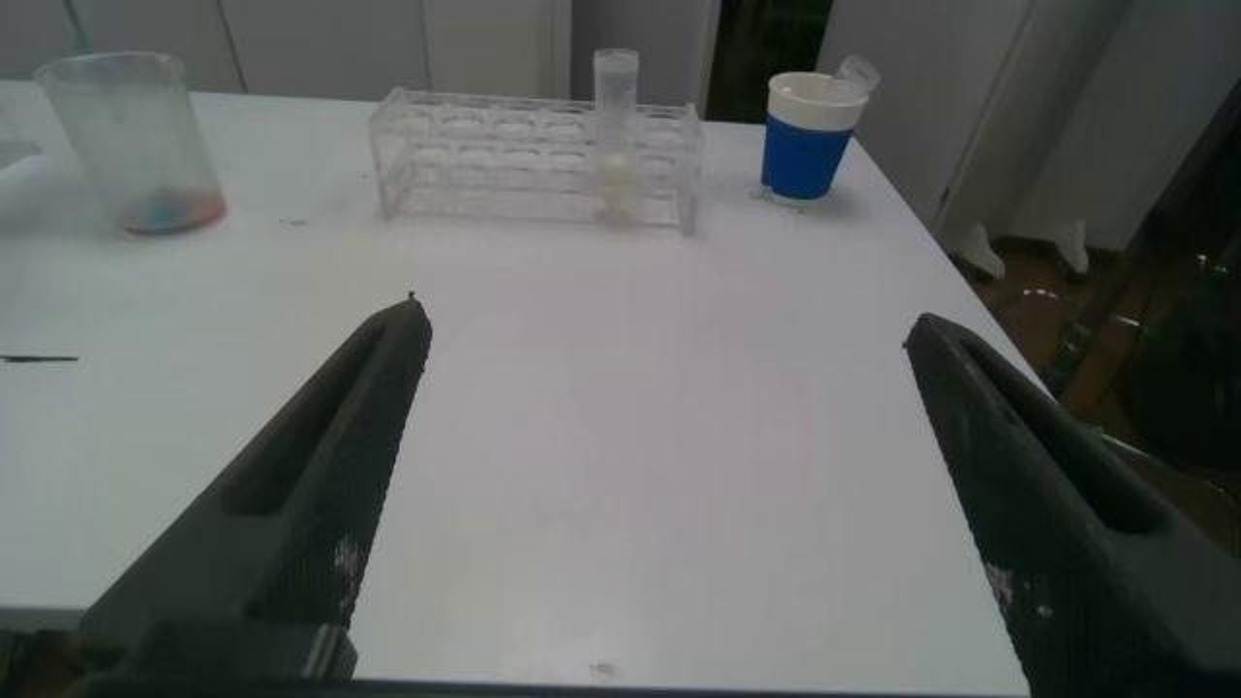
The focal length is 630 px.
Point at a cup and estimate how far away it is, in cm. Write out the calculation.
Position in the image: (817, 103)
Endpoints: (810, 202), (819, 74)
Size in the image = sqrt((819 - 810)**2 + (202 - 74)**2) = 128 px
Physical size ~ 10.2 cm
Distance from the camera = focal length * physical size / size in the image = 630 * 10.2 / 128 = 50.2 cm
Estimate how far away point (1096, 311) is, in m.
1.032
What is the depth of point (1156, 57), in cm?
156.5
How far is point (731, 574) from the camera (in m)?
0.271
